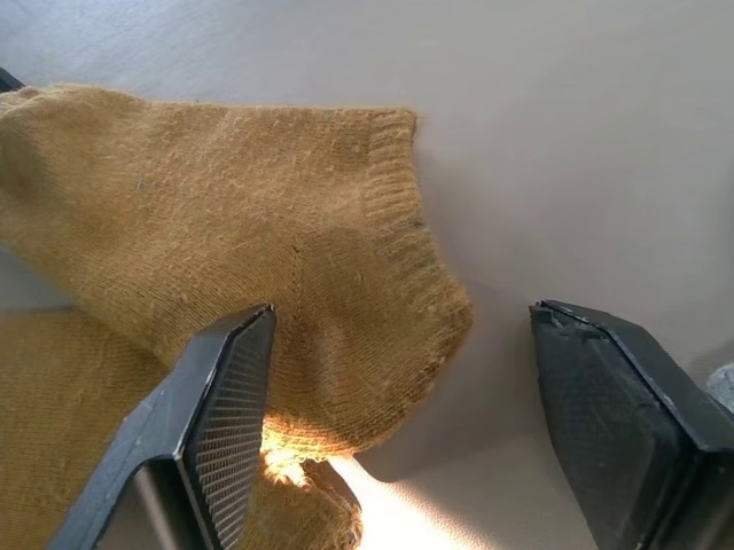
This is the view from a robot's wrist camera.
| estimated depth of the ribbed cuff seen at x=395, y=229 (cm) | 10.6 |
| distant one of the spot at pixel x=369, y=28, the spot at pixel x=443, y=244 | spot at pixel x=369, y=28 |
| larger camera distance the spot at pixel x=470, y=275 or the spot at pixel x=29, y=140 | spot at pixel x=29, y=140 |
